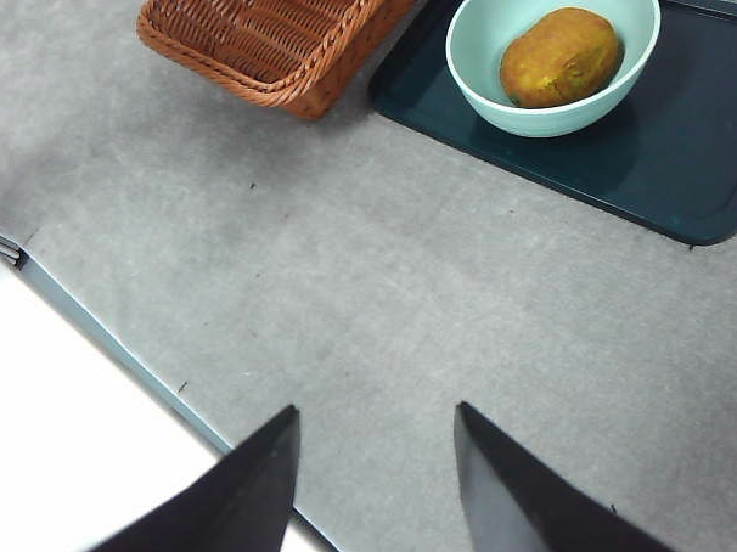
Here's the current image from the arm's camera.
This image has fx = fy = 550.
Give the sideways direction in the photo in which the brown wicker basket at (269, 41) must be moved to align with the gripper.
right

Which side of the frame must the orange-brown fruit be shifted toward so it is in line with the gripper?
left

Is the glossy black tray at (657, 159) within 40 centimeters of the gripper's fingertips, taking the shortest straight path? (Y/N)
Y

